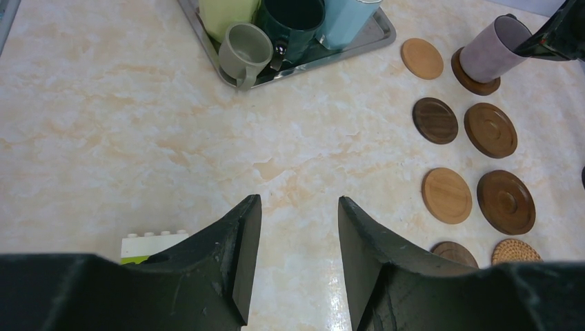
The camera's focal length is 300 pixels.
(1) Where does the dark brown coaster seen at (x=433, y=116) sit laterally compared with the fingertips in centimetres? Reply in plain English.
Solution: Roughly 23.5 centimeters to the right for the dark brown coaster seen at (x=433, y=116).
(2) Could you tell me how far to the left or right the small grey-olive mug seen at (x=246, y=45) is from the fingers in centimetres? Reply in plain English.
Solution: My estimate is 7.2 centimeters to the left.
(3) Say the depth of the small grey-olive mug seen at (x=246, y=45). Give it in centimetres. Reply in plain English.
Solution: About 41.8 centimeters.
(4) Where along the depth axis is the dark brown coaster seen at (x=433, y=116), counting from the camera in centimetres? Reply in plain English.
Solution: About 51.3 centimeters from the camera.
